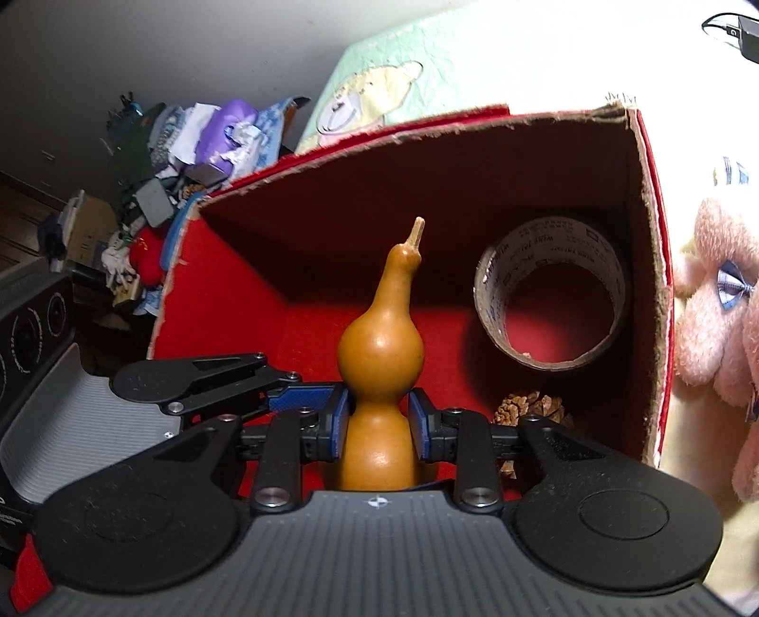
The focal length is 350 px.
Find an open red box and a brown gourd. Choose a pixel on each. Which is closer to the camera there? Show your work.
Open red box: pixel (247, 304), depth ≈ 30.4 cm
Brown gourd: pixel (380, 351), depth ≈ 12.9 cm
Comparison: 12.9 < 30.4
Closer to the camera: brown gourd
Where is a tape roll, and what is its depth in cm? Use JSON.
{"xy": [550, 294], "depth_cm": 21.4}
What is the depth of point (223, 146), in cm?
54.0
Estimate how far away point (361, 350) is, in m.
0.130
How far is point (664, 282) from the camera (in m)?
0.074
